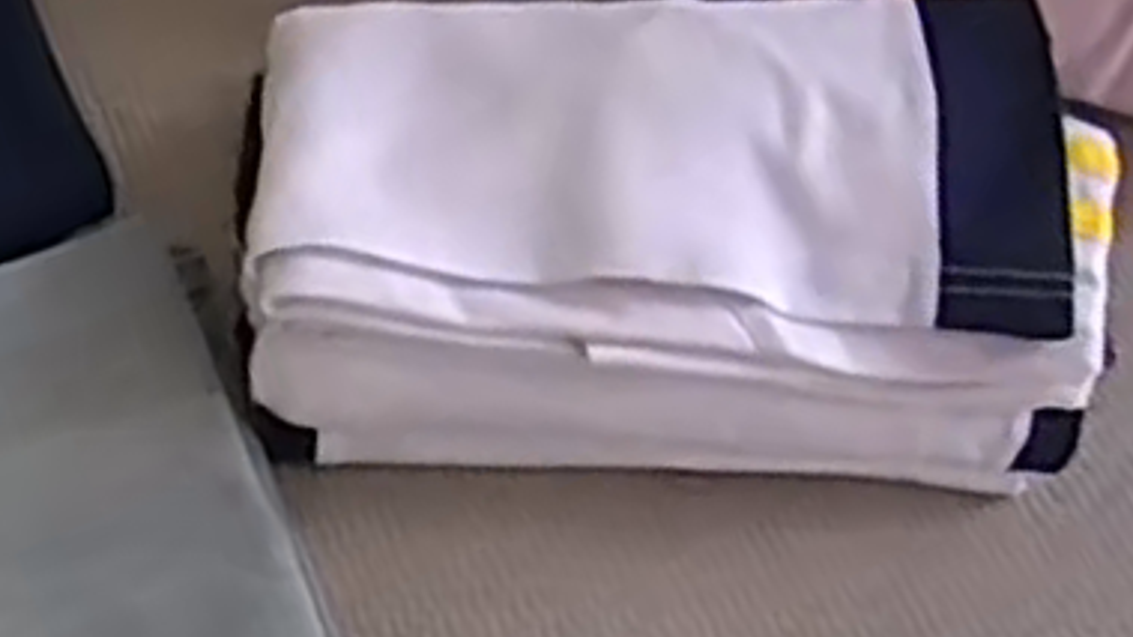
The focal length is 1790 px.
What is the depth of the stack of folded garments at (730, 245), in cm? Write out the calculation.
Edges: (243, 212), (1110, 251)
True span ≈ 27.5 cm
Span in pixels = √((1110 - 243)² + (251 - 212)²) = 868 px
Distance = focal length × true span / span in pixels = 1790 × 27.5 / 868 = 56.7 cm
